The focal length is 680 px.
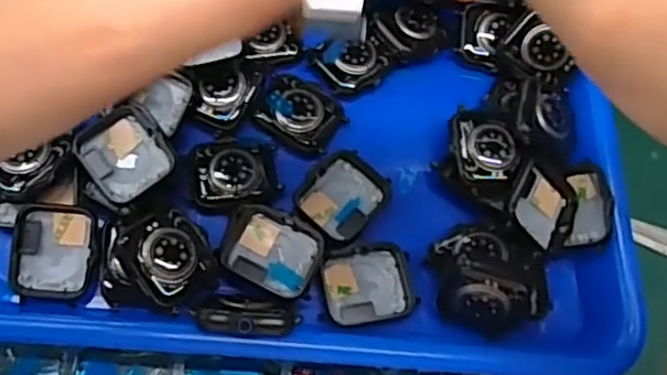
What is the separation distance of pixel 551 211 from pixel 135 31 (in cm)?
27.3

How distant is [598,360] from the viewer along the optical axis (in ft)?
1.057

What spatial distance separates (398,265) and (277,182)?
0.071m

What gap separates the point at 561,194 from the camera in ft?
1.172

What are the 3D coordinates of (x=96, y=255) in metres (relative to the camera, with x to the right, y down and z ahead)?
(-0.110, 0.032, 0.310)

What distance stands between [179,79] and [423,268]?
0.508ft

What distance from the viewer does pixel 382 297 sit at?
1.077ft

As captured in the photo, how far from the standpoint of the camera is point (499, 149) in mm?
348

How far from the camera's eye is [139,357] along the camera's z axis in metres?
0.317

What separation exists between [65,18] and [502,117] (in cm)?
26.5

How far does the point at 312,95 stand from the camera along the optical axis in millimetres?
355

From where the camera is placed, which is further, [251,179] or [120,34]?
[251,179]

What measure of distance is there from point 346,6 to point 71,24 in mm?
74

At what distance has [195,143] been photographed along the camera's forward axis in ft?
1.111

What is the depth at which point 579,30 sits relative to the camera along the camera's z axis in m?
0.155

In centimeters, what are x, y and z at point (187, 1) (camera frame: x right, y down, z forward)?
(-2.8, -3.6, 13.0)

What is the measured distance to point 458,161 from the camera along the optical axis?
348 mm

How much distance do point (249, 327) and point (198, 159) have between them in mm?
93

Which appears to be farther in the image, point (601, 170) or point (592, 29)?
point (601, 170)

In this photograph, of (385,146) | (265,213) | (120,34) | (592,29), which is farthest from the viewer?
(385,146)

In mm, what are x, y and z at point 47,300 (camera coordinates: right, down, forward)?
(-132, 53, 308)

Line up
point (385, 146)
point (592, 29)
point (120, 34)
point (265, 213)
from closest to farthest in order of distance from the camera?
1. point (120, 34)
2. point (592, 29)
3. point (265, 213)
4. point (385, 146)

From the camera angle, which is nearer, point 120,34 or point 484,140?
point 120,34
